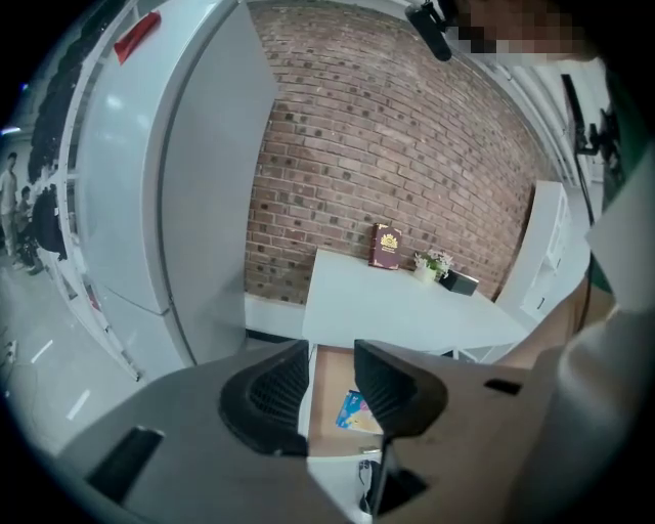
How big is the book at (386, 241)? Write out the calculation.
Real span ≈ 21.3 cm
Endpoints: (383, 267), (388, 226)
Span in pixels = √((388 − 383)² + (267 − 226)²) = 41 px
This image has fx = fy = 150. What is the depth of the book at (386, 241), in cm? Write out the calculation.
Depth = focal length × real span ÷ span in pixels = 150 × 21.3 ÷ 41 = 77.9 cm
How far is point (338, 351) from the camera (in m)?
0.47
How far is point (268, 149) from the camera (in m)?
0.64
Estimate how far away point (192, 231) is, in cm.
33.6
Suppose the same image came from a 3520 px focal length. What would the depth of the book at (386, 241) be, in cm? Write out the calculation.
Depth = focal length × real span ÷ span in pixels = 3520 × 21.3 ÷ 41 = 1828.7 cm
